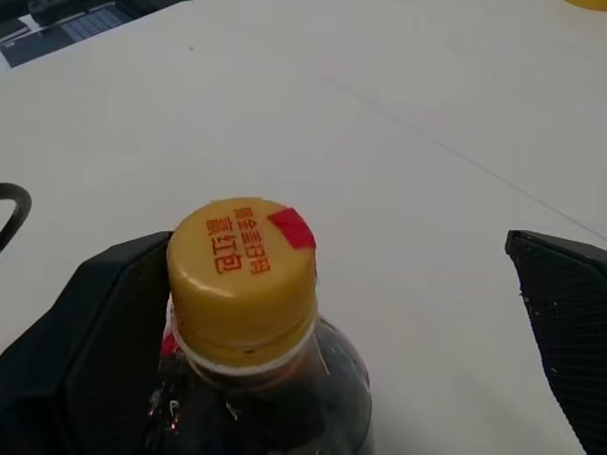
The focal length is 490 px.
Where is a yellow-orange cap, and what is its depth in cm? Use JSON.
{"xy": [241, 255], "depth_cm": 9.1}
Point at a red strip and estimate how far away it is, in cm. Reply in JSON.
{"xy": [291, 224], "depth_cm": 9.4}
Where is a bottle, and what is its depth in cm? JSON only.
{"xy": [260, 404], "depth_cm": 10.0}
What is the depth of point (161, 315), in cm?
8.4
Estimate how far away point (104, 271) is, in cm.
7.4
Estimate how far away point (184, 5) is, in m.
0.599
